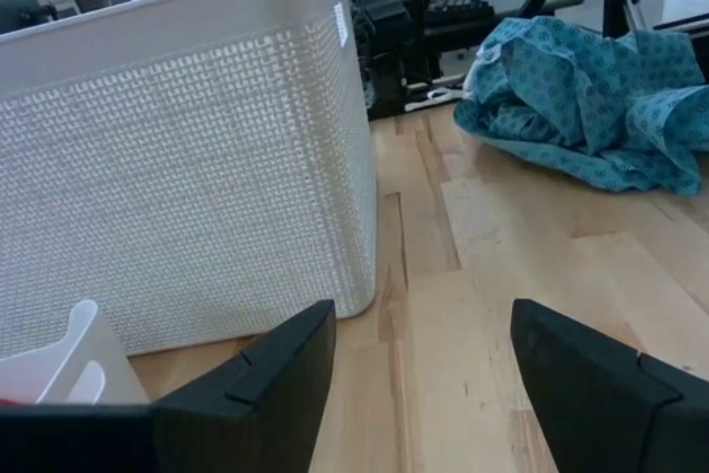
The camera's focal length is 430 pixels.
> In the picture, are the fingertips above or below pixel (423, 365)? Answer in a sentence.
In the picture, the fingertips are above pixel (423, 365).
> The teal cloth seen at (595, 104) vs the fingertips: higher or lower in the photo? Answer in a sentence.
In the photo, the teal cloth seen at (595, 104) appears higher than the fingertips.
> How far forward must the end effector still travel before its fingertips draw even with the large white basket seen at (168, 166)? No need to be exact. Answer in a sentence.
Counting only the direction the gripper points, the large white basket seen at (168, 166) is ahead of the jaw tips by 154 millimeters.
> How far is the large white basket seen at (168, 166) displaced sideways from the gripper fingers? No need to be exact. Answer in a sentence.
The horizontal offset in the image from the tool tip to the large white basket seen at (168, 166) is 140 millimeters to the left.
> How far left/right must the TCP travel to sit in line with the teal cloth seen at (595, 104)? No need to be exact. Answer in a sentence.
Measured left/right from the fingertips, the teal cloth sits 175 millimeters to the right.
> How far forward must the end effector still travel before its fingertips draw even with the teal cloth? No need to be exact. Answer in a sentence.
Moving straight along its axis, the tool tip reaches the level of the teal cloth after 301 millimeters.
